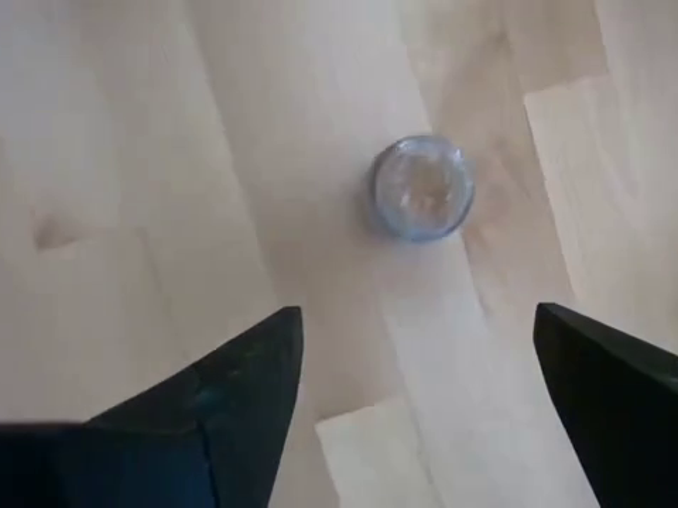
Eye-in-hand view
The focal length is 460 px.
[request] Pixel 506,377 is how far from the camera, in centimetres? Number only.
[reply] 21.7
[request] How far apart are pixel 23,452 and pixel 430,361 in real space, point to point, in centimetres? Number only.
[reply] 19.6
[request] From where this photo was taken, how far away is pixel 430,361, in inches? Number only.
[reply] 8.5
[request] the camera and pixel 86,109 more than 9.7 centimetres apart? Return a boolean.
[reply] True
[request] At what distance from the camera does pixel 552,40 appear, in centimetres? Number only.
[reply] 20.5
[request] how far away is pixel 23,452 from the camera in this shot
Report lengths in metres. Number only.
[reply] 0.035
